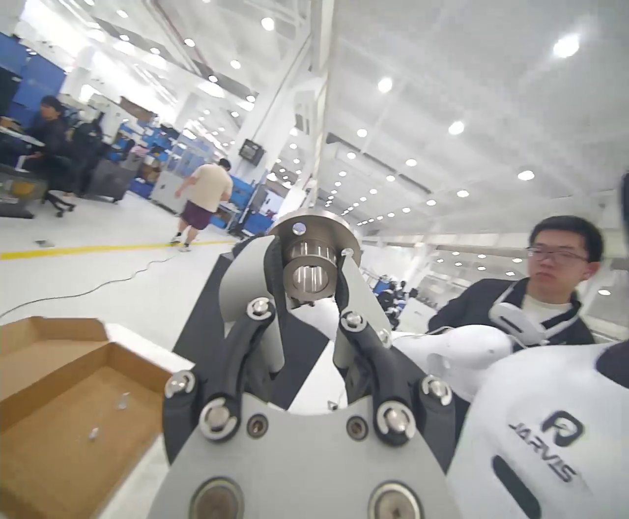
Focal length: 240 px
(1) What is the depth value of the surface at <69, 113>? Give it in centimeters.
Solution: Around 277.2cm.
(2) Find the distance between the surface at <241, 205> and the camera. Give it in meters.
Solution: The camera is 5.586m from the surface at <241, 205>.
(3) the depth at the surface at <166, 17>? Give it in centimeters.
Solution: 454.6cm.
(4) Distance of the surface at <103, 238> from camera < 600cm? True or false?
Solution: True.
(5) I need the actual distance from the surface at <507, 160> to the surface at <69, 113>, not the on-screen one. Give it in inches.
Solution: My estimate is 291.3in.
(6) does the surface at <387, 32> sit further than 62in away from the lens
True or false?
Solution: True.
